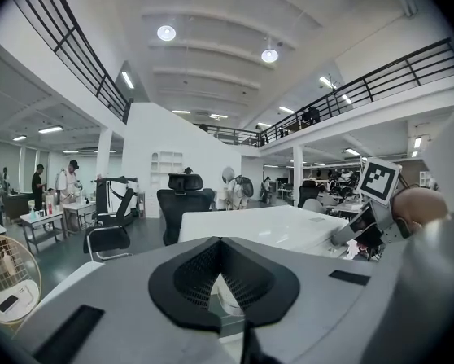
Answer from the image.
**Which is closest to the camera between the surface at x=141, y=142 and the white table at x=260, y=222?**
The white table at x=260, y=222, it seems.

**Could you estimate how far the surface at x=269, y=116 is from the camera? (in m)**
Depth: 7.60 metres.

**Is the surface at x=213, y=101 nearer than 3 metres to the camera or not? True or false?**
False.

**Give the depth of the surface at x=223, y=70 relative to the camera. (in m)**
Looks like 4.68 metres.

